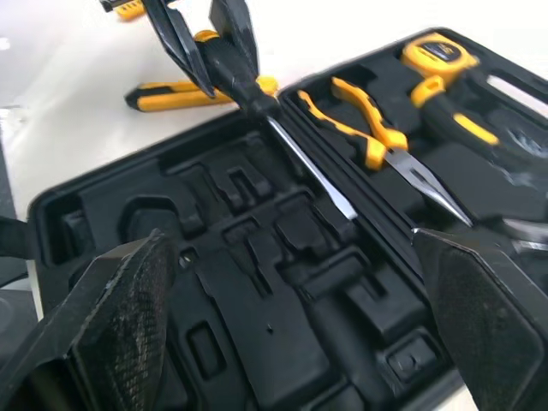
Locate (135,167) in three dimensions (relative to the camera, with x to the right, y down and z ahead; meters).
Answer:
(-0.102, -0.028, 0.247)

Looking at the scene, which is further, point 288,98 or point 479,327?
point 288,98

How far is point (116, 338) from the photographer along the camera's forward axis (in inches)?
2.35

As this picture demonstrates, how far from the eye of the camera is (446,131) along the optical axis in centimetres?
23.5

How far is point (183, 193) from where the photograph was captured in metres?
0.231

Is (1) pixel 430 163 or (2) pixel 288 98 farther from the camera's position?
(2) pixel 288 98

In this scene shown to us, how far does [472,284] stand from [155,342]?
0.233ft

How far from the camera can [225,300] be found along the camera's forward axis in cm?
18.4

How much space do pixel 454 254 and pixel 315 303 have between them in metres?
0.117

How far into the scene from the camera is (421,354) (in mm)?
167

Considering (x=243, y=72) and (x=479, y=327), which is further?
(x=243, y=72)

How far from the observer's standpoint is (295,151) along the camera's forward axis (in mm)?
237

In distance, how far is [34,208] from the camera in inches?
8.74

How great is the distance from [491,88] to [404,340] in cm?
20.8

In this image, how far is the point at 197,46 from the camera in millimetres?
211

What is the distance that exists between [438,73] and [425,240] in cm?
23.0

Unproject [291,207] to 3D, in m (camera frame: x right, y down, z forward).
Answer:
(0.012, 0.001, 0.222)

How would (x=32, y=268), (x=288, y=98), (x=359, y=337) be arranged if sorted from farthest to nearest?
(x=288, y=98)
(x=32, y=268)
(x=359, y=337)

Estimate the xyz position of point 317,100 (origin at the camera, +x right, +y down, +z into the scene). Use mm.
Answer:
(36, -87, 280)

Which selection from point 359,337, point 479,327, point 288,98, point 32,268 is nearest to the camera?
point 479,327

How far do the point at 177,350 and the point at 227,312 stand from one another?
33mm

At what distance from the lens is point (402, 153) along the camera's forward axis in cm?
22.7

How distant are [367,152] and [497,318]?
177 mm
